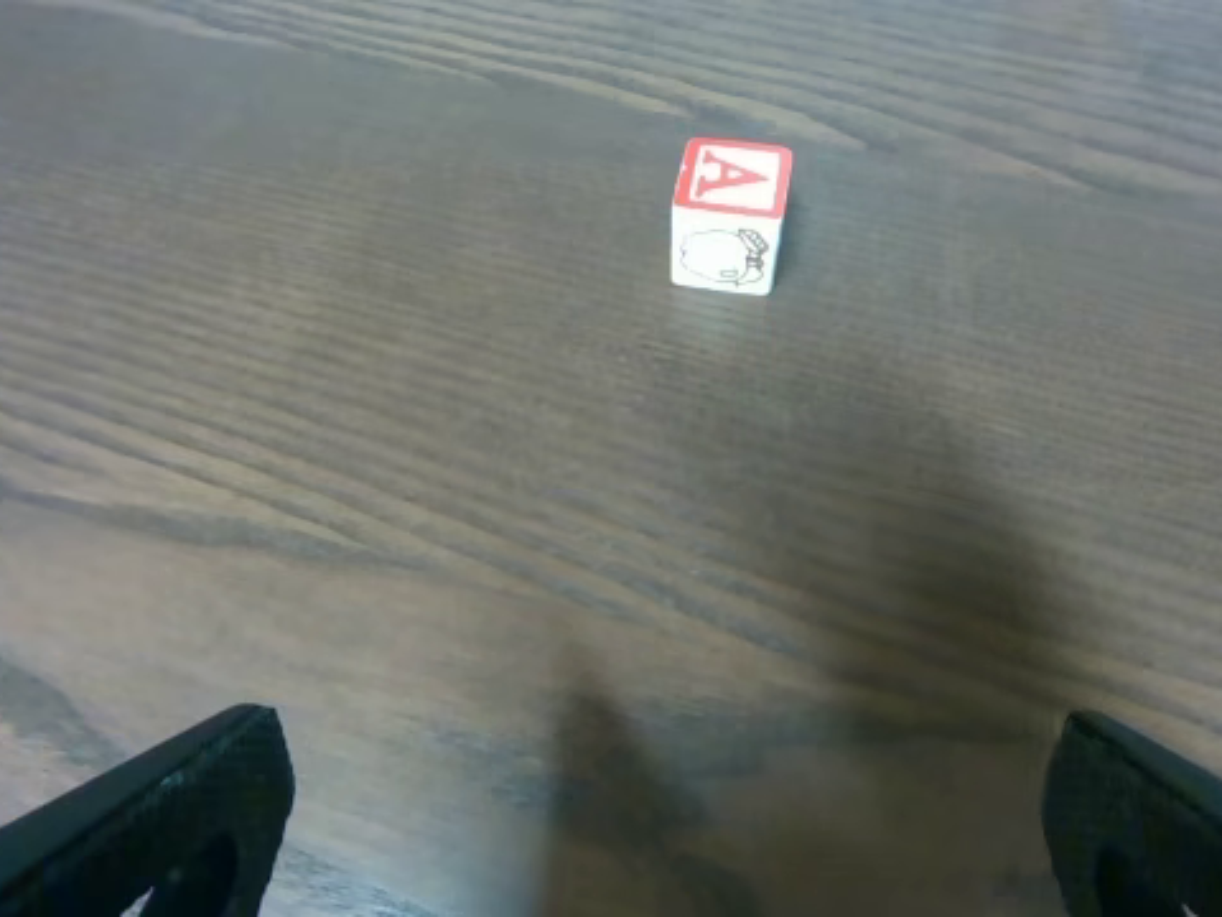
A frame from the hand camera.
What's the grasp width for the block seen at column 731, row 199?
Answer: 30 millimeters
